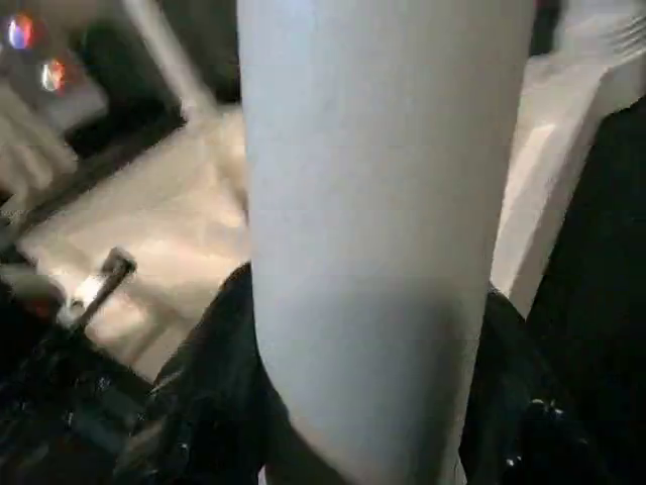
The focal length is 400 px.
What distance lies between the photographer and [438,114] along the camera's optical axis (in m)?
0.048

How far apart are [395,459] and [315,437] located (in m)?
0.015

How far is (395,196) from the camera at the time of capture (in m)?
0.052

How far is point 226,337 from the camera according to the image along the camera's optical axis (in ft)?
0.229

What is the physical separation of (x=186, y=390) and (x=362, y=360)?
28 mm

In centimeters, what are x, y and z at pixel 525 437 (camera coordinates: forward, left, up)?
(6.3, -3.2, -3.1)

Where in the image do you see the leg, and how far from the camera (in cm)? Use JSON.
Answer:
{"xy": [379, 232], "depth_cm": 5.4}

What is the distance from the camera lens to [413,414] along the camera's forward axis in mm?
67

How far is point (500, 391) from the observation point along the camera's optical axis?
68mm

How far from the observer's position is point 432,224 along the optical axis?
0.053 m

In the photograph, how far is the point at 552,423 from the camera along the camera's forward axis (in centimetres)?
6.0

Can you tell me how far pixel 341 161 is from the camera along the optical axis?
51 mm

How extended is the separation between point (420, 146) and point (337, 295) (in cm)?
2.3

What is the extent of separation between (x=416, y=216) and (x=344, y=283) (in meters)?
0.014

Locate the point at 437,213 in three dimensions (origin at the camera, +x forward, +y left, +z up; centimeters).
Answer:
(5.3, -1.5, 0.4)
